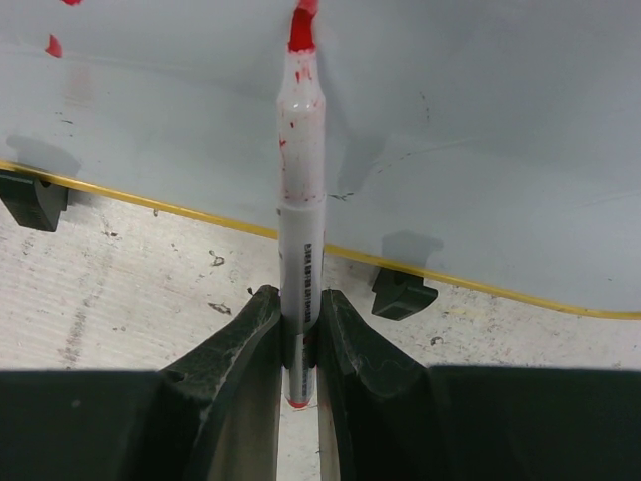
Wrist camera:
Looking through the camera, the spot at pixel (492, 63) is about 0.062 m away.
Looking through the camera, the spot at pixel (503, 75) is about 0.064 m away.
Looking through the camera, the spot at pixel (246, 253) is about 0.187 m away.
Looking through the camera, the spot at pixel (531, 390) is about 0.032 m away.
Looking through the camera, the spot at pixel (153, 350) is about 0.202 m away.
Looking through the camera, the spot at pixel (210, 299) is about 0.194 m away.
